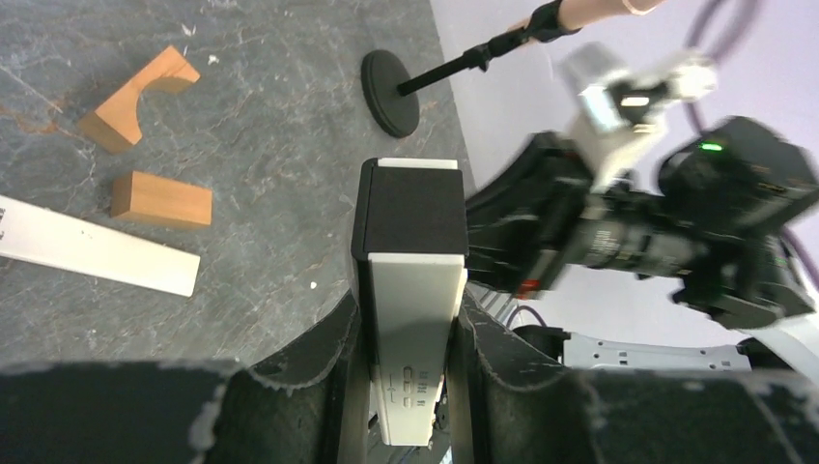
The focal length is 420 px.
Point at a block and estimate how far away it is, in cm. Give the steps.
Location: (161, 199)
Opposite edges: (159, 224), (166, 178)
Apparent size = sqrt((166 - 159)^2 + (224 - 178)^2) = 47 px
Actual size: about 2.9 cm
Distance from the camera = focal length * actual size / apparent size = 420 * 2.9 / 47 = 25.9 cm
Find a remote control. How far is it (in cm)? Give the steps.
Location: (414, 310)
Opposite edges: (360, 302), (461, 302)
Apparent size = 461 - 360 = 101 px
Actual size: about 2.2 cm
Distance from the camera = focal length * actual size / apparent size = 420 * 2.2 / 101 = 9.1 cm
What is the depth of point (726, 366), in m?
0.448
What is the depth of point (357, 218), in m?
0.086
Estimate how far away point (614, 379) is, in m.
0.034
